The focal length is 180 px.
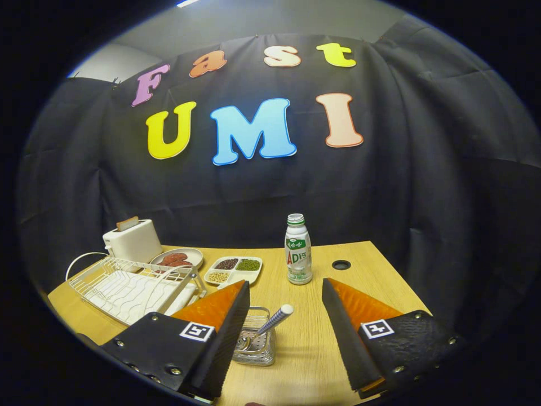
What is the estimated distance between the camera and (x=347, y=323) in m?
0.07

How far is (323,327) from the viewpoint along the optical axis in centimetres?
25.4

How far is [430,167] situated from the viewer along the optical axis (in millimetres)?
498

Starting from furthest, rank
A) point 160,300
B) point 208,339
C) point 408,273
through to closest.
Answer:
point 408,273 > point 160,300 > point 208,339

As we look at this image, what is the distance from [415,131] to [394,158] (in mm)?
179

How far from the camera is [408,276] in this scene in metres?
0.59

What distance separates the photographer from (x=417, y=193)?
1.897 ft

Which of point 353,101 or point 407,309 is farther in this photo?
point 353,101

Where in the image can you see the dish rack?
(130, 287)

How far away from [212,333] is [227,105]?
0.87 meters

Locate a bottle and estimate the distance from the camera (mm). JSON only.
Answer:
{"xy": [298, 249], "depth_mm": 389}

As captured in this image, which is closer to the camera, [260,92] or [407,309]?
[407,309]

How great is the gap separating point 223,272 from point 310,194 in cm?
46.7

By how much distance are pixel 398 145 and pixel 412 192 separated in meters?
0.23

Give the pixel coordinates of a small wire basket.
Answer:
(256,345)

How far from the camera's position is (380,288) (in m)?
0.33

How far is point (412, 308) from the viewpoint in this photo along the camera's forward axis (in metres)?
0.22

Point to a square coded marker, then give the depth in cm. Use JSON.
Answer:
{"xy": [196, 331], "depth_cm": 6.2}

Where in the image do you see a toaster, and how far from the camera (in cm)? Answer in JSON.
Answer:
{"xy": [131, 241], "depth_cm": 48.2}

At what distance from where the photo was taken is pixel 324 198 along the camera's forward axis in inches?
28.40

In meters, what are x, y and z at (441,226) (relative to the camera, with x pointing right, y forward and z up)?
(0.635, 0.462, -0.095)

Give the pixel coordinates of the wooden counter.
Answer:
(310, 349)

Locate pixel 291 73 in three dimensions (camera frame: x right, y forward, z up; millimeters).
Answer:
(74, 643, 687)
